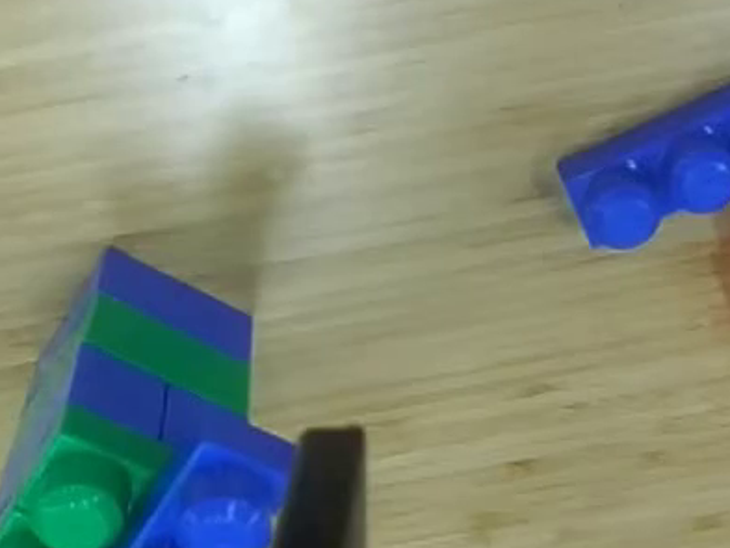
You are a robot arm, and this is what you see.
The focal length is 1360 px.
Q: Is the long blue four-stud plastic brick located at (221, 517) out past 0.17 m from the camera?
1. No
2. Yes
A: 2
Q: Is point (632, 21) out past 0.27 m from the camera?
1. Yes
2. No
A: 1
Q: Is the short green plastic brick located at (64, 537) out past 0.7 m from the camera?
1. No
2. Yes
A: 1
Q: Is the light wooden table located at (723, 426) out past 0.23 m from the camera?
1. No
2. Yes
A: 2
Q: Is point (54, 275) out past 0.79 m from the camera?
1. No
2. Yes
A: 1
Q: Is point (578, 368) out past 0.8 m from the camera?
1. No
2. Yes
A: 1
